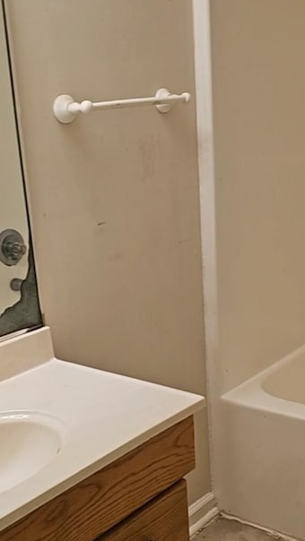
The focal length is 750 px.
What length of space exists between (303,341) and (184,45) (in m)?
1.11

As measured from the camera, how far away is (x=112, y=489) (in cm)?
122

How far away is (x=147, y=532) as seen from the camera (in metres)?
1.32

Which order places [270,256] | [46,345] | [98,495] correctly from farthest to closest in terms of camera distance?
[270,256] > [46,345] > [98,495]

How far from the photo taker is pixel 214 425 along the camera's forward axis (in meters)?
2.24

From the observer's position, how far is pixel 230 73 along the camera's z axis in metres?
2.07

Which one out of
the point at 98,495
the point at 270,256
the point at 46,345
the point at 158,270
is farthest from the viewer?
the point at 270,256

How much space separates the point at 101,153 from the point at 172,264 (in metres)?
0.41

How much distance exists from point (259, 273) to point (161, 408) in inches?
41.2

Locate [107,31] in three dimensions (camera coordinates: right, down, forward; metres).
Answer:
(-0.10, -0.54, 1.73)

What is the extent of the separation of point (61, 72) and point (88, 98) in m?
0.09

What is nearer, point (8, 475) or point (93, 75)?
point (8, 475)

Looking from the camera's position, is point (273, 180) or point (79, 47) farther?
point (273, 180)

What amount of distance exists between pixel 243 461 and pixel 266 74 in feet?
3.75

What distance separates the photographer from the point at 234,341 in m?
2.22

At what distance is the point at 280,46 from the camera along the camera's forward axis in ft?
7.42

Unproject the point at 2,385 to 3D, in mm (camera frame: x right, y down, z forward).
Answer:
(-306, 235, 1515)

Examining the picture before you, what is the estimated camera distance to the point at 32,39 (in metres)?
1.56

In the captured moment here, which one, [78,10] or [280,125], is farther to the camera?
[280,125]

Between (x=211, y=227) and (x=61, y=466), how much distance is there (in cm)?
108

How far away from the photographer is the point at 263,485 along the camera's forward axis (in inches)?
85.7

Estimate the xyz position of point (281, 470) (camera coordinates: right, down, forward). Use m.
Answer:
(0.37, 0.58, 2.12)

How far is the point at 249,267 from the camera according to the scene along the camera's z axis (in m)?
2.25
